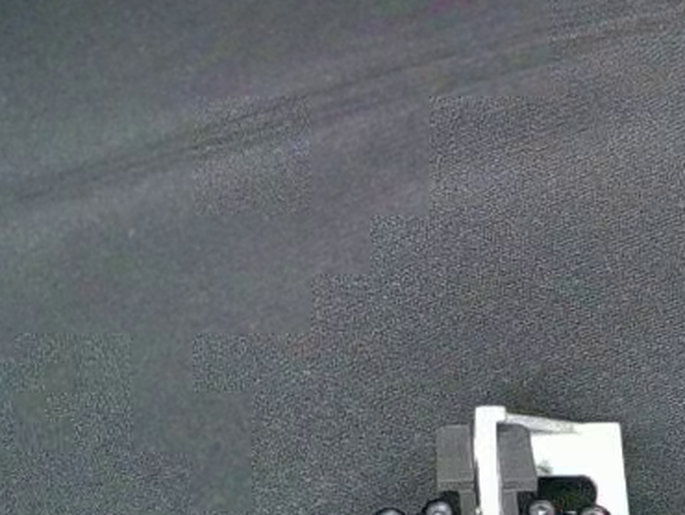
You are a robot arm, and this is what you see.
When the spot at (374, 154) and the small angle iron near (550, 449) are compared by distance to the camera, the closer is the small angle iron near (550, 449).
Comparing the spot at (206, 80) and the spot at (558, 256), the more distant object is the spot at (206, 80).
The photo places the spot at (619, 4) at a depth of 24.0 centimetres.
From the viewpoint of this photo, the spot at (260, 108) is 25.0 centimetres away.
